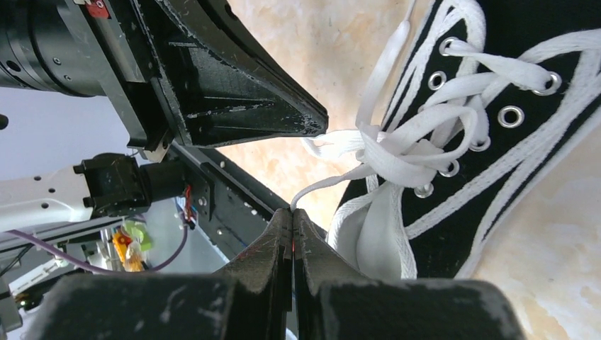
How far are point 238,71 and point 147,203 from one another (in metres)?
0.376

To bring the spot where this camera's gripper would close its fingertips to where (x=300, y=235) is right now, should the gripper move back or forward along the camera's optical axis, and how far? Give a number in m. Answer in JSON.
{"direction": "back", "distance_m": 0.043}

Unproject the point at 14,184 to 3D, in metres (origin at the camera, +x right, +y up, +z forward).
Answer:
(-0.332, -0.014, 0.352)

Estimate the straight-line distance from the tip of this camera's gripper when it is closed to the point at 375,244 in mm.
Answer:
51

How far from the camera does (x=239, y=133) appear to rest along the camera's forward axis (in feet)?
0.606

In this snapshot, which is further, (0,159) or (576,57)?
(0,159)

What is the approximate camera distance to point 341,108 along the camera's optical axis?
0.249 metres

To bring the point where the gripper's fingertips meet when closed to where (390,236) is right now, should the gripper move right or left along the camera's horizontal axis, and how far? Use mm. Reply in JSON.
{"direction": "right", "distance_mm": 48}

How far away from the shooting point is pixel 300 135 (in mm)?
185

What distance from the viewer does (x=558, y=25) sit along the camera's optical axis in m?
0.110

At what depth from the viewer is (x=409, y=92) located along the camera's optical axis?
0.150 meters

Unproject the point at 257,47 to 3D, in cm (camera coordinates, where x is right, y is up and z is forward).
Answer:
(-2.3, 6.7, 16.4)

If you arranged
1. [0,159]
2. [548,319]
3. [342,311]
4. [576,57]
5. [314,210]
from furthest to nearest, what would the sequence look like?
[0,159] > [314,210] > [548,319] > [576,57] > [342,311]

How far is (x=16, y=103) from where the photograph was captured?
567 mm

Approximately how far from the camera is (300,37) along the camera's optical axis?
0.265m

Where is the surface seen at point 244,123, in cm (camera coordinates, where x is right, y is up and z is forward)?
(-3.4, 2.9, 18.3)

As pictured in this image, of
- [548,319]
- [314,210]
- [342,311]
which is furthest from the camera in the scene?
[314,210]

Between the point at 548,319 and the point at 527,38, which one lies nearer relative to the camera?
the point at 527,38

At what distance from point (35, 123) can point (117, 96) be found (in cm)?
63.3

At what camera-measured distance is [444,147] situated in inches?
5.23

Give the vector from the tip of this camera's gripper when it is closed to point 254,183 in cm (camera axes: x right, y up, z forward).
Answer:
(-5.2, 0.6, 22.9)

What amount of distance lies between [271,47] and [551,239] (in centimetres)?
26.4

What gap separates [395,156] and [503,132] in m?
0.042

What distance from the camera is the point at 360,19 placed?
219 mm

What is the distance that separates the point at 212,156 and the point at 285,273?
0.387 meters

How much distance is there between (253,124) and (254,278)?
0.125 m

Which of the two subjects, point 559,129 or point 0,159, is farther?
point 0,159
